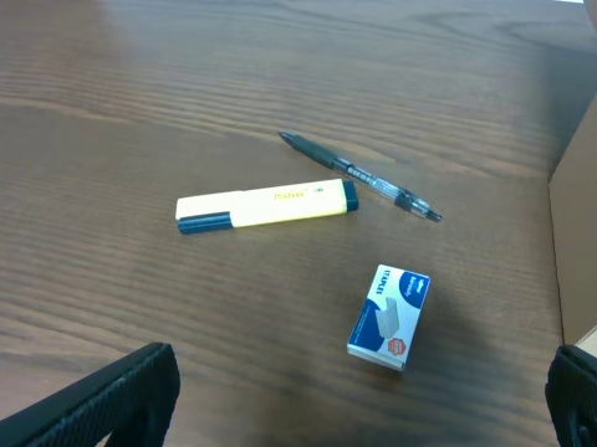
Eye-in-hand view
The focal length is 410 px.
The Euclidean distance from the pen at <404, 199> to the highlighter at <230, 210> measures 0.115 meters.
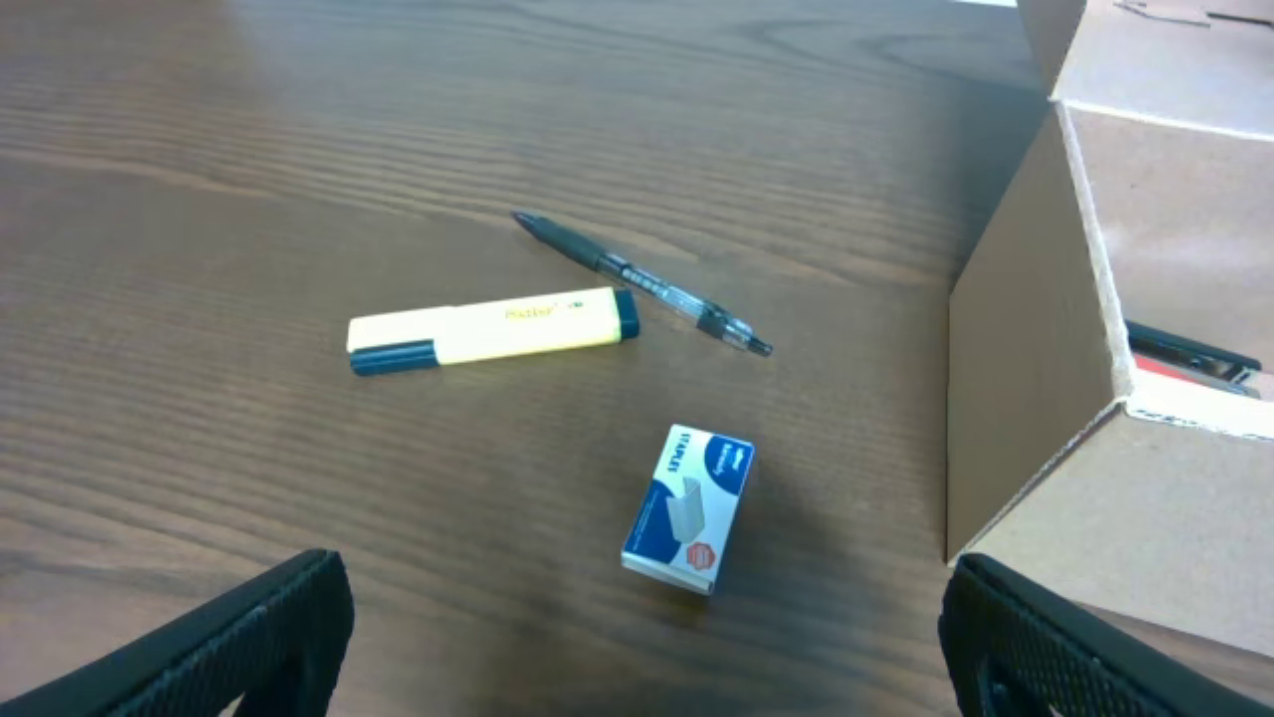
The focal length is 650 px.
The Euclidean distance from the dark pen at <713, 319> to the highlighter at <554, 321> measures 0.068 meters.
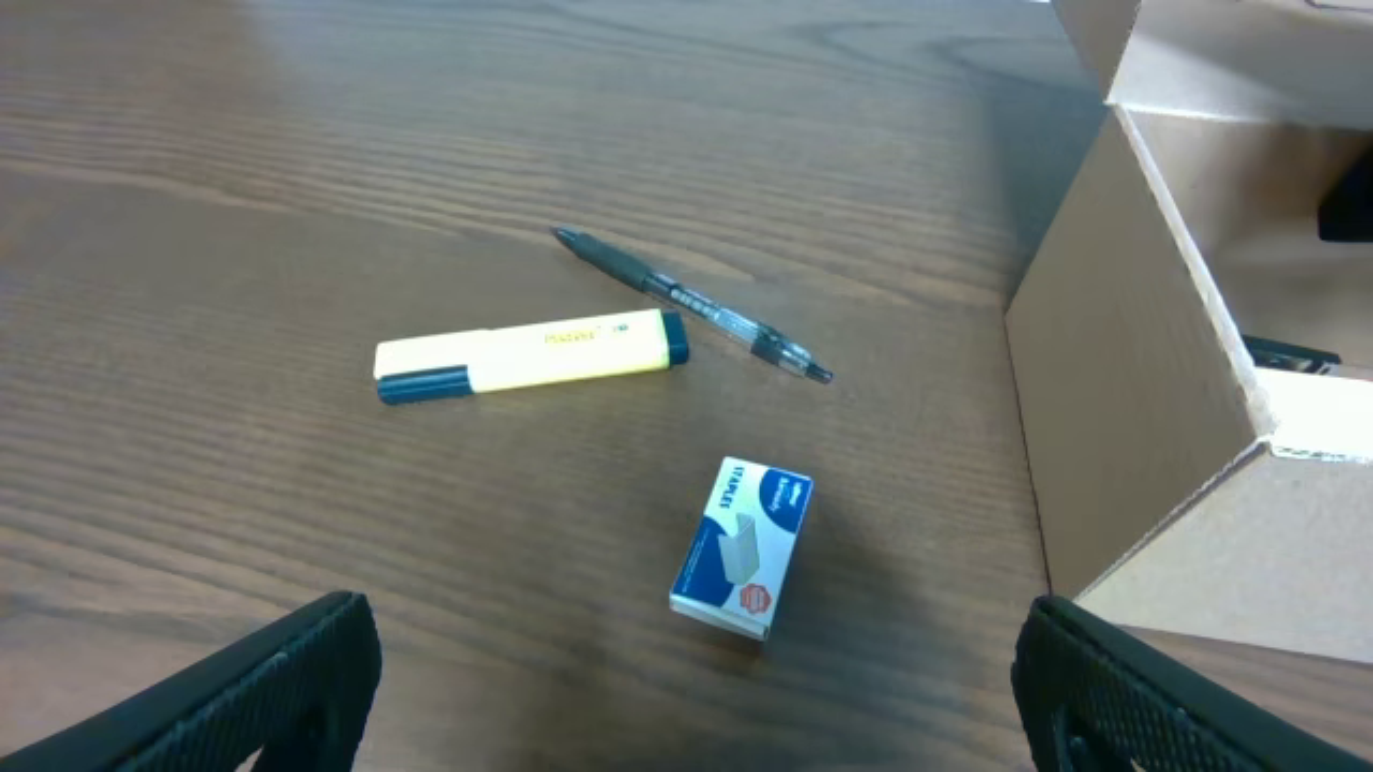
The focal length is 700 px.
The Euclidean distance from the highlighter at <479, 361> to the pen at <769, 344> measures 0.112 meters.
